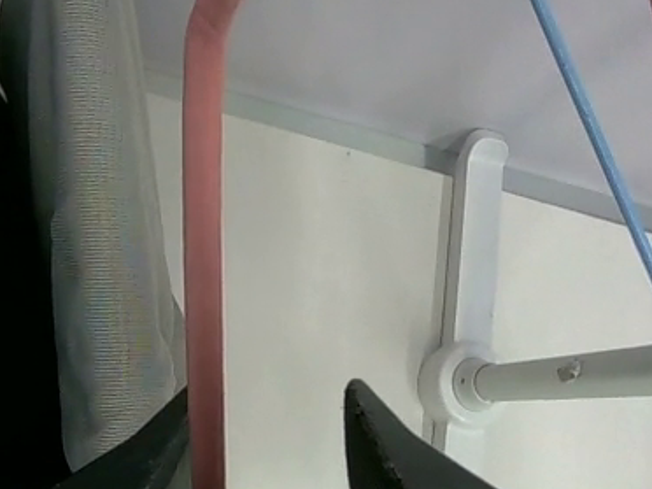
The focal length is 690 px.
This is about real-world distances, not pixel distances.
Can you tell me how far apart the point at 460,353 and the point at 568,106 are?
0.592 feet

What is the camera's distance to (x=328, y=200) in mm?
490

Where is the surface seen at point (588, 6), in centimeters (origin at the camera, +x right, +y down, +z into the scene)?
(13.8, -12.5, 38.6)

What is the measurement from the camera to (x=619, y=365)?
32.8cm

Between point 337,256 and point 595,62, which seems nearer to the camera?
point 595,62

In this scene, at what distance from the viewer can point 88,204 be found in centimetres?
15.8

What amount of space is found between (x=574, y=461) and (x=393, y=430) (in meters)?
0.452

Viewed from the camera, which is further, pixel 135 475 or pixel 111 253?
pixel 111 253

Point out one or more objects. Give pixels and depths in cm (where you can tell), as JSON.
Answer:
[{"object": "grey-beige trousers", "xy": [88, 204], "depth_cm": 15.8}, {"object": "blue hanger", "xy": [614, 186]}, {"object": "pink hanger", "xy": [207, 326]}]

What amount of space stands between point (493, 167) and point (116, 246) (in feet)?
1.323

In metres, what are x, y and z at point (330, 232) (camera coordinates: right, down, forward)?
(0.002, -0.008, 0.484)

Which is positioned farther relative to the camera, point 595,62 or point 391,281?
point 391,281

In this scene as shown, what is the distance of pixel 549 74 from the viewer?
17.59 inches

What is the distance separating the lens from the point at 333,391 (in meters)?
0.456

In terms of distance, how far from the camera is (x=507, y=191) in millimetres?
553

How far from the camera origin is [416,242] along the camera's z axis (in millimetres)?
507

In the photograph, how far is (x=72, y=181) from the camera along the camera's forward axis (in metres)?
0.157

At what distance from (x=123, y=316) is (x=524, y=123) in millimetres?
409
